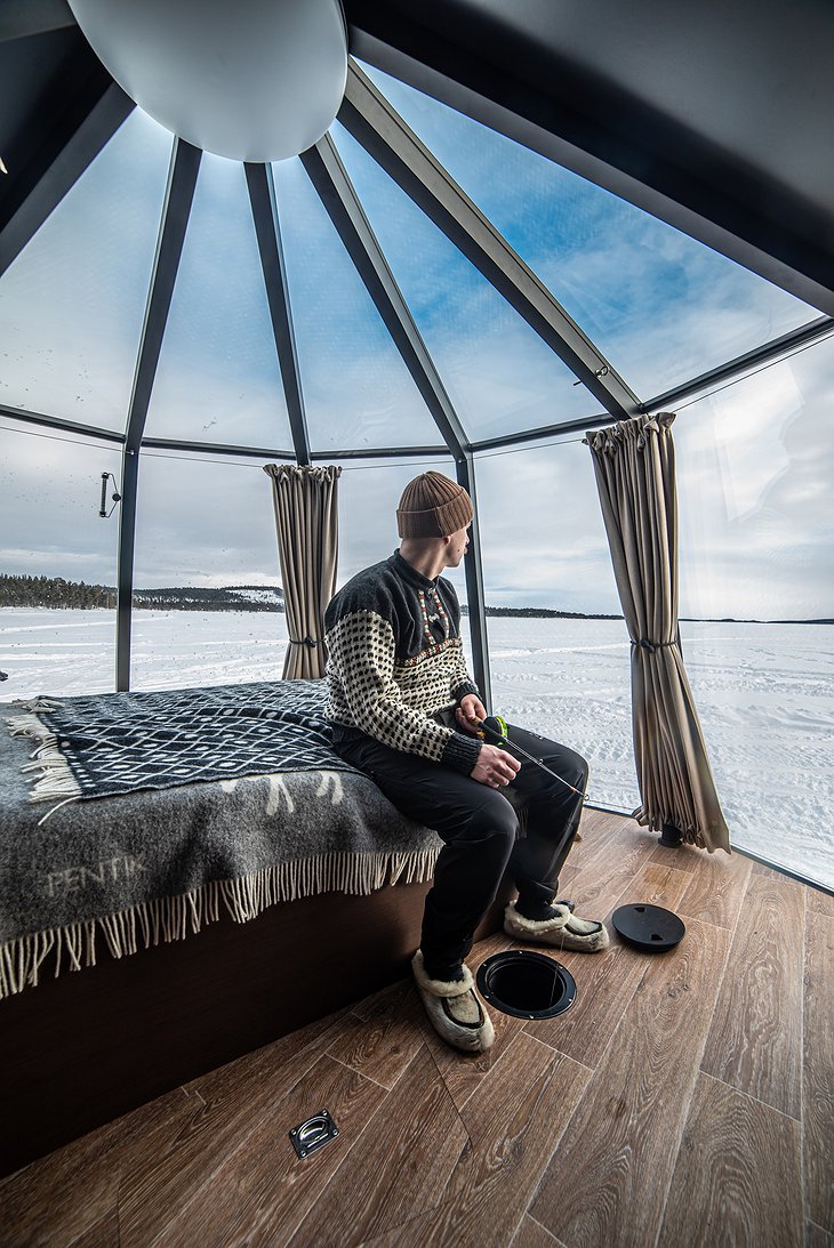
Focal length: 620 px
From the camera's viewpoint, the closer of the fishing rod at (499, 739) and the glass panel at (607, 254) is the fishing rod.
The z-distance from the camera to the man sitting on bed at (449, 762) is 1.4 m.
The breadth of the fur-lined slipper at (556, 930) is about 0.1 m.
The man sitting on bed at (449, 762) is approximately 0.5 m in width.
